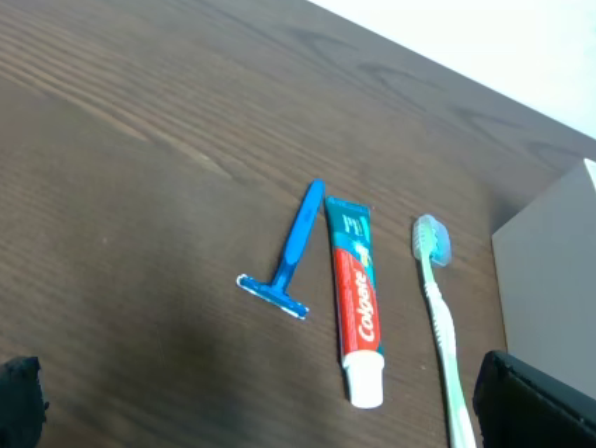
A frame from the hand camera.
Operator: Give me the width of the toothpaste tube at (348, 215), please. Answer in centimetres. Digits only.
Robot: 2.1
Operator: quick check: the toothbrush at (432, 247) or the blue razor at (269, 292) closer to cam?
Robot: blue razor
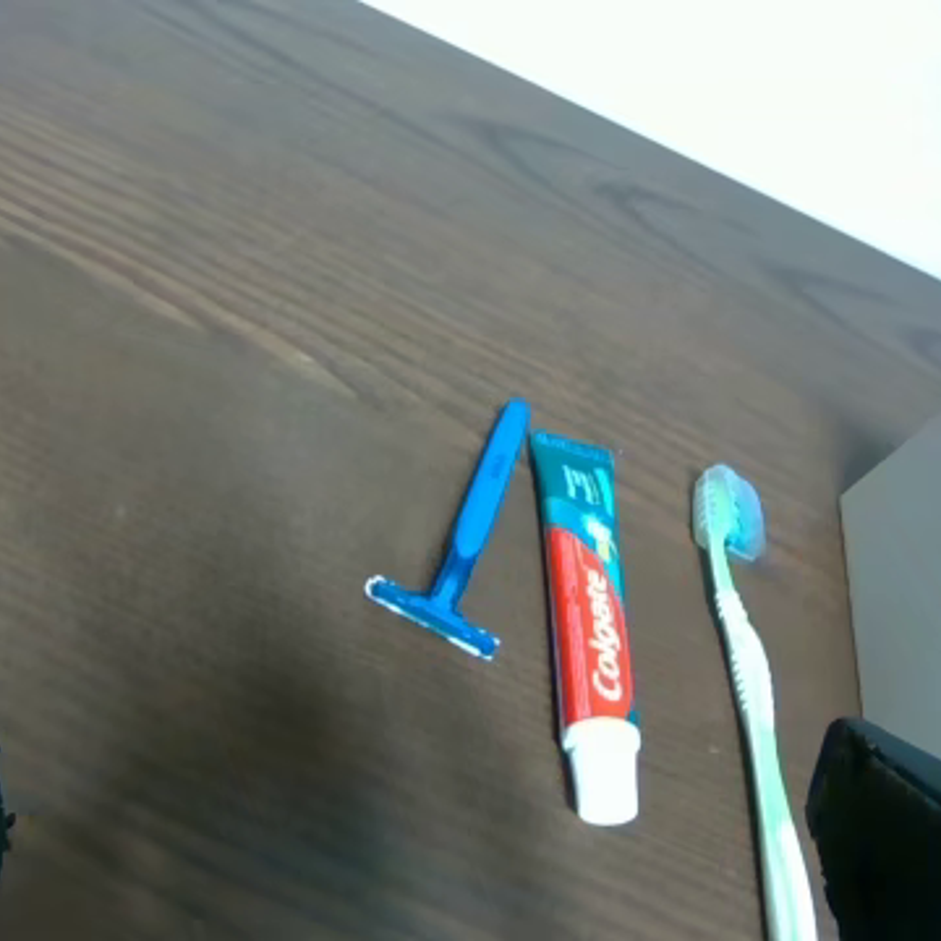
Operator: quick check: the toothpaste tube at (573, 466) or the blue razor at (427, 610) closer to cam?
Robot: blue razor
